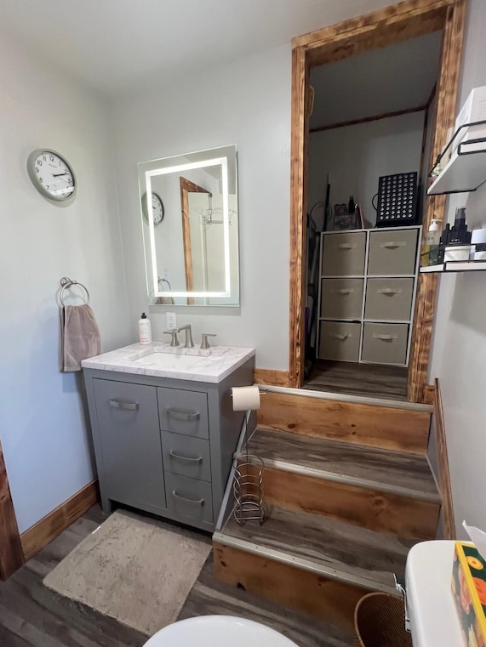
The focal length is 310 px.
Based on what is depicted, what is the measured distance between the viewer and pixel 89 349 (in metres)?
1.73

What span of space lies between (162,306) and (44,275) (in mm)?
701

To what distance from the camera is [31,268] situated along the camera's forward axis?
60.0 inches

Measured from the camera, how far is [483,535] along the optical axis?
0.45 meters

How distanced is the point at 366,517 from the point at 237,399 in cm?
78

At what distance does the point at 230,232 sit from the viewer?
181cm

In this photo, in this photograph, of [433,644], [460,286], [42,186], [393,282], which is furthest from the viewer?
[393,282]

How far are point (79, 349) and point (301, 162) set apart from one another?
1.55 m

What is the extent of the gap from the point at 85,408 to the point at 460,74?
249 centimetres

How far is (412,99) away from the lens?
2.26 m

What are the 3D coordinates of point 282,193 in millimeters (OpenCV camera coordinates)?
(208, -692, 1672)

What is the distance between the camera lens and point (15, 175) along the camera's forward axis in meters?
1.46

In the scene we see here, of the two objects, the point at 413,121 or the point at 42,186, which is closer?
the point at 42,186

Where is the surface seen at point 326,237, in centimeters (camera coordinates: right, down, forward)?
(67, -68, 250)

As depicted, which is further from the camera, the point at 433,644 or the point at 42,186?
the point at 42,186

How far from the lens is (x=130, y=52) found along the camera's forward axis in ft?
5.12

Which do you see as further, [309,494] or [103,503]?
[103,503]

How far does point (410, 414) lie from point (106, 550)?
5.62ft

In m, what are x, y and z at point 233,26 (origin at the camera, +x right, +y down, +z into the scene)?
(-0.04, -1.34, 1.44)

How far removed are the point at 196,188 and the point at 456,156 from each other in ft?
4.56

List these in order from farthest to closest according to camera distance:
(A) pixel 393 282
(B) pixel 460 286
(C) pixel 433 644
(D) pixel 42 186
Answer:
(A) pixel 393 282
(D) pixel 42 186
(B) pixel 460 286
(C) pixel 433 644

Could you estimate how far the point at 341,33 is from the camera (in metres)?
1.45

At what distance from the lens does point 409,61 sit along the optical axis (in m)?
1.83
